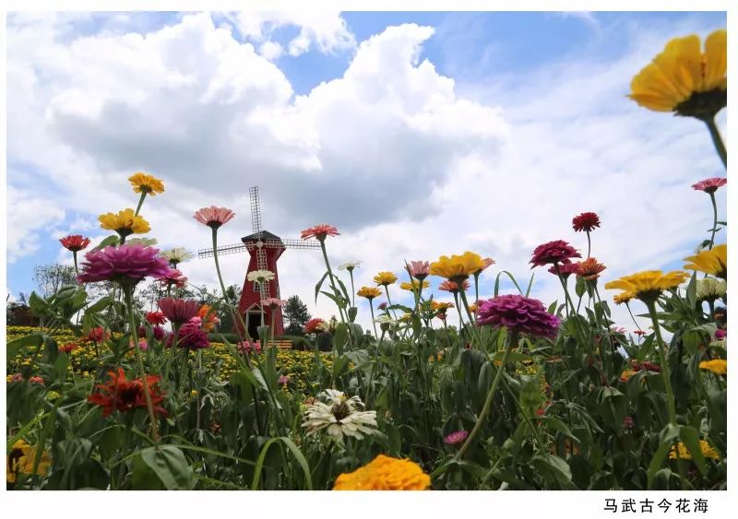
teleop here, will the yellow flower at (685, 77) fit between the pads at 1 inch open? Reply YES or NO. NO
Report the point-to-point distance between the flower stem at (139, 360) and the red flower at (127, 394). Reply in plain English. I get 3.7 inches.
Do you know how wide the flower stem at (139, 360) is? Reply in plain English. I'd estimate 0.2 inches.
